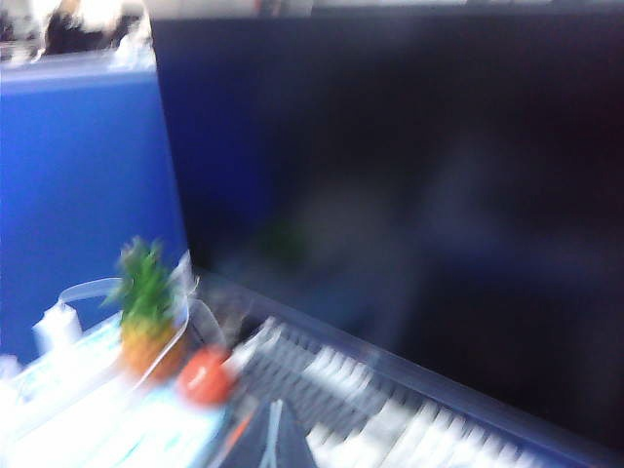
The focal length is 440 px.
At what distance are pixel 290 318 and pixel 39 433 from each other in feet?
1.33

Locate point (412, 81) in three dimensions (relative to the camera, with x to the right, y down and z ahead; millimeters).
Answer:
(77, -122, 358)

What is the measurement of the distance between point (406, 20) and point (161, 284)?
509 mm

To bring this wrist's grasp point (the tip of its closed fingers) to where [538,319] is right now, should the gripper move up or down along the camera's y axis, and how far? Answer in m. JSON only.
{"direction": "down", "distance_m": 0.035}

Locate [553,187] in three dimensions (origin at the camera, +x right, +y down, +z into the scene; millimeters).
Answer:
(173, -33, 327)

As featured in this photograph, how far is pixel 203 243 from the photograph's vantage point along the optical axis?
626 millimetres

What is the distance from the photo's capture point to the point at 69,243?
2.448 feet

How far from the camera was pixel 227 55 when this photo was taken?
46.6cm

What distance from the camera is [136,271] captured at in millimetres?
656

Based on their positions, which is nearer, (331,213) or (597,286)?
(597,286)

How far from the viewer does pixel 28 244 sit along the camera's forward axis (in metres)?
0.69

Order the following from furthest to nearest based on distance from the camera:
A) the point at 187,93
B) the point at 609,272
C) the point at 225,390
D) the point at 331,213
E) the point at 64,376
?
1. the point at 64,376
2. the point at 225,390
3. the point at 187,93
4. the point at 331,213
5. the point at 609,272

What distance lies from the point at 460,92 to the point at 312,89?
0.14 metres

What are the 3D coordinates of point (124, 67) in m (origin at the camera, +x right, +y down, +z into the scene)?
(-0.330, -0.281, 0.761)

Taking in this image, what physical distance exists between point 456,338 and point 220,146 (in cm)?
33.8

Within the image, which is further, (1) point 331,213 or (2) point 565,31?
(1) point 331,213

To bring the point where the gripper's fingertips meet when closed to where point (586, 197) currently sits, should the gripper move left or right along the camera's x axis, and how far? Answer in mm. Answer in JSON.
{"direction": "right", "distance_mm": 200}

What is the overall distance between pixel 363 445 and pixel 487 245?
32.9cm

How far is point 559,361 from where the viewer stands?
374mm

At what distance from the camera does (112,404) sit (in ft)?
2.23

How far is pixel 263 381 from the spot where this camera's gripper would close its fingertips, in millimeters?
601

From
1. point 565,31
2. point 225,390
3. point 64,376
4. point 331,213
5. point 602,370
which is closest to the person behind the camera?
point 565,31

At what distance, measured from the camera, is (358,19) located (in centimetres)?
36.5

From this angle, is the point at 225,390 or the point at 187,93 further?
the point at 225,390

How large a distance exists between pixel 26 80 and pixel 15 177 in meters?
0.14

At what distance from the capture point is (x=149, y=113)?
2.647ft

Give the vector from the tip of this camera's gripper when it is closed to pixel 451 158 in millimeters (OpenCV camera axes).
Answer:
(119, -98, 268)
